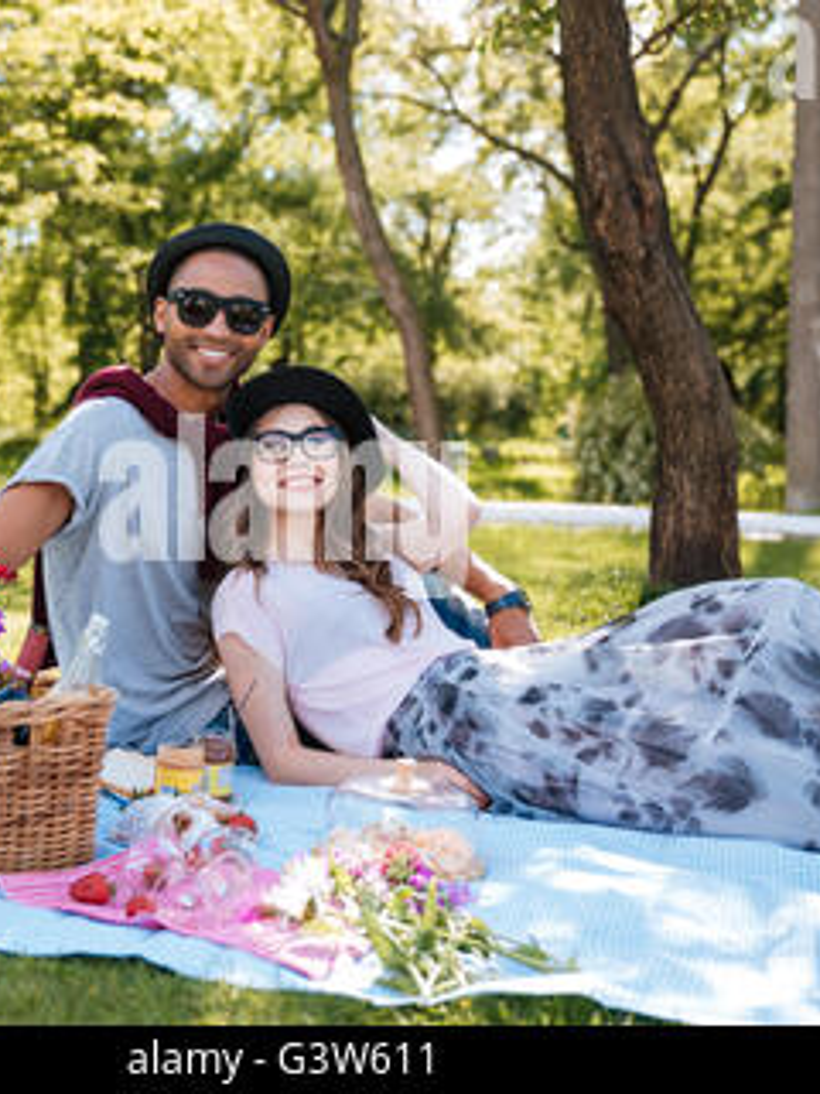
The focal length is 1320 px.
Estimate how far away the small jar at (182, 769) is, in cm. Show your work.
Edges: (154, 769), (204, 769)
Actual size ≈ 14.0 cm
Size in the image = 204 - 154 = 50 px
Depth = focal length × actual size / size in the image = 1320 × 14.0 / 50 = 369.6 cm
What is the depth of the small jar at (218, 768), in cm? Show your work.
Edges: (217, 734), (221, 800)
Actual size ≈ 19.6 cm
Size in the image = √((221 - 217)² + (800 - 734)²) = 66 px
Depth = focal length × actual size / size in the image = 1320 × 19.6 / 66 = 392.0 cm
